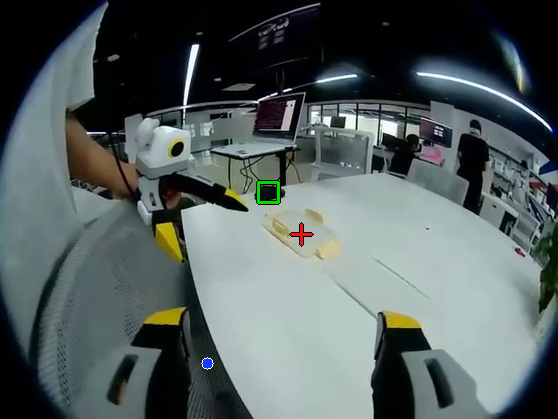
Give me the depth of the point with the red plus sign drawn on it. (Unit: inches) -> about 16.0 inches
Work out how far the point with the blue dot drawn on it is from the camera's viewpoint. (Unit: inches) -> about 6.5 inches
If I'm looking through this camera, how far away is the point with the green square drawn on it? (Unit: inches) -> about 23.0 inches
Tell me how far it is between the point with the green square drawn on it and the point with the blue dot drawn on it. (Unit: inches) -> about 19.8 inches
